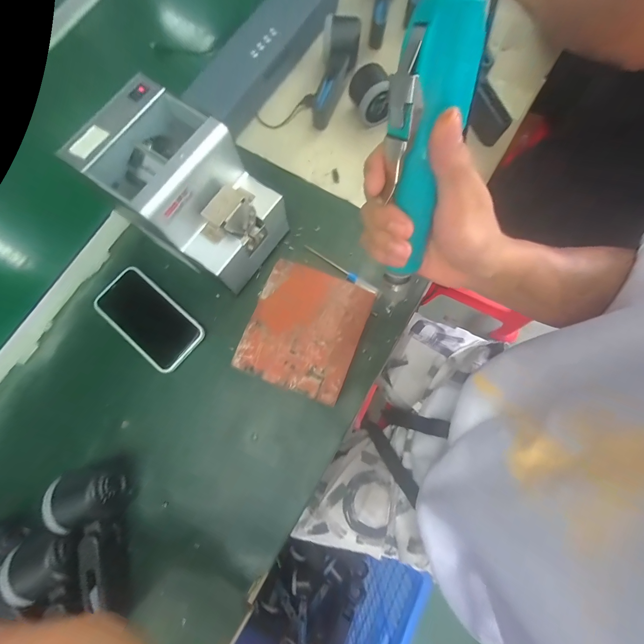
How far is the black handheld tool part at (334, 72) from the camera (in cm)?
46.8
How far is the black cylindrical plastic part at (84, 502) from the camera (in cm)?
33.0
